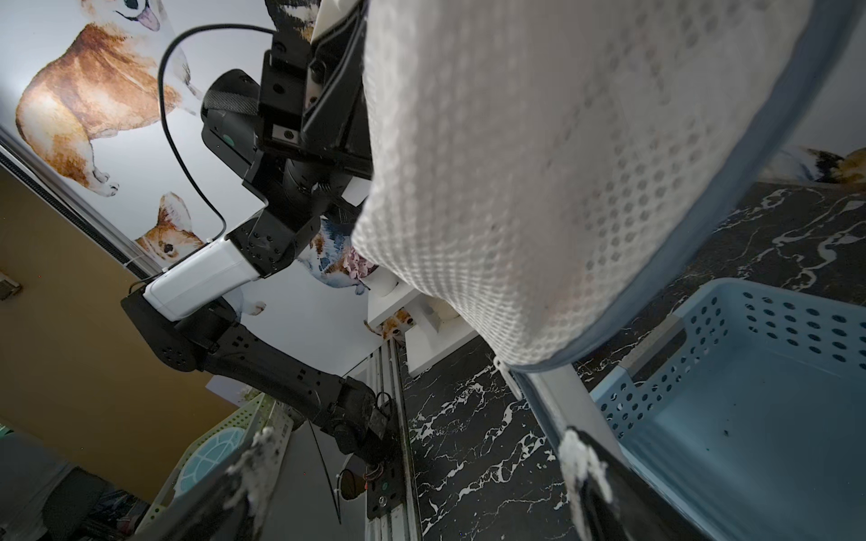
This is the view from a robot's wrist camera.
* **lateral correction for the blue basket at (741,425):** Right by 12.4 in
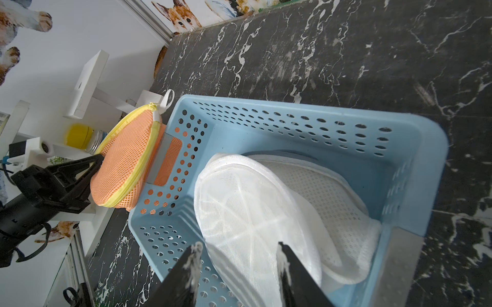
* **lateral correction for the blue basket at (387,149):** Right by 5.1 in
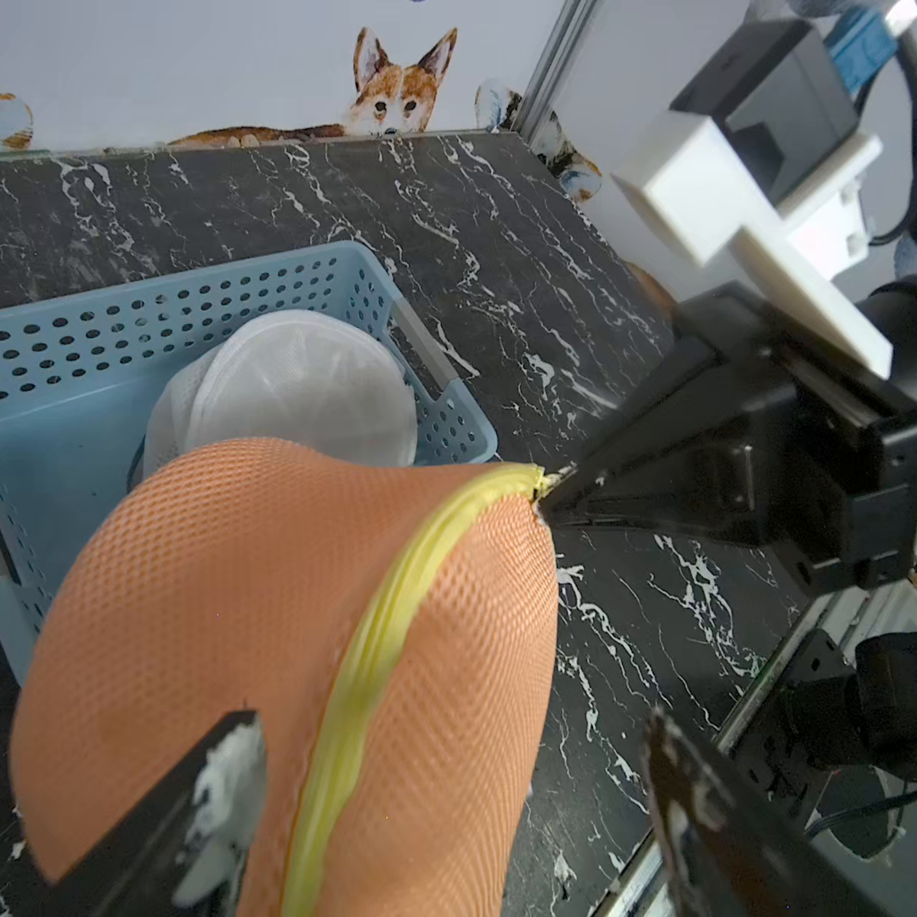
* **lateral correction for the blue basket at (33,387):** Left by 10.7 in
